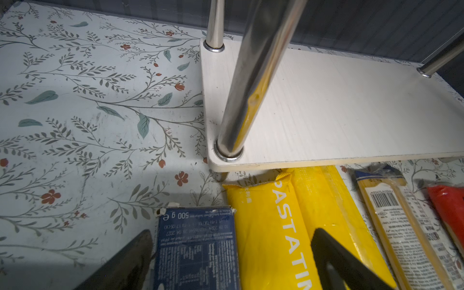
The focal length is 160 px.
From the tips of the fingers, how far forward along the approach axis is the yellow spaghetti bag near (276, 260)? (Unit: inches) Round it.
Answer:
1 inch
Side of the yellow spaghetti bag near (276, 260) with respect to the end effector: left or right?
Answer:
Right
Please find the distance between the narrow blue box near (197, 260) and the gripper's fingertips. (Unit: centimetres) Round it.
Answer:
7 centimetres
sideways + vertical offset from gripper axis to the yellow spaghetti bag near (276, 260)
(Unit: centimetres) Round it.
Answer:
Right 4 centimetres / down 7 centimetres
